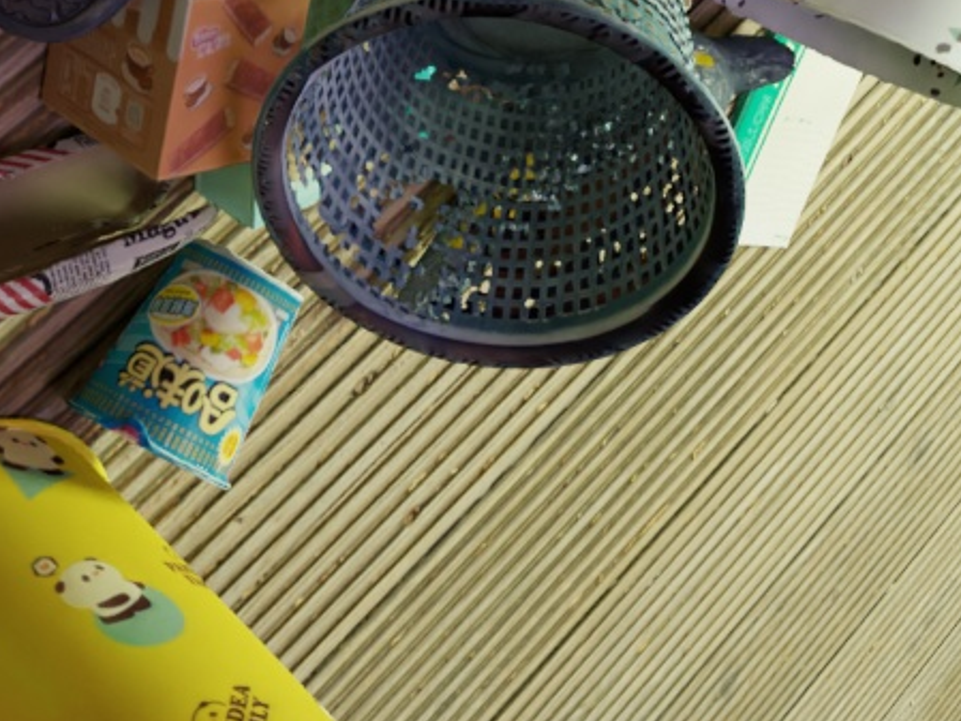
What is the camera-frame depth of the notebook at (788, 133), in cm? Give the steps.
Edges: (825, 55), (740, 245)
Real size parallel to the image plane ~ 15.9 cm
Apparent size = sqrt((825 - 740)**2 + (245 - 55)**2) = 208 px
Focal length ~ 1960 px
Depth = focal length * real size / apparent size = 1960 * 15.9 / 208 = 149.8 cm
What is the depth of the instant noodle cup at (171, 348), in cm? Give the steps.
Edges: (246, 260), (145, 449)
Real size parallel to the image plane ~ 11.4 cm
Apparent size = sqrt((246 - 145)**2 + (449 - 260)**2) = 214 px
Depth = focal length * real size / apparent size = 1960 * 11.4 / 214 = 104.4 cm
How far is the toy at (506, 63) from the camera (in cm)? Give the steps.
Edges: (400, 294), (797, 50)
Real size parallel to the image plane ~ 29.7 cm
Apparent size = sqrt((797 - 400)**2 + (294 - 50)**2) = 466 px
Depth = focal length * real size / apparent size = 1960 * 29.7 / 466 = 124.9 cm
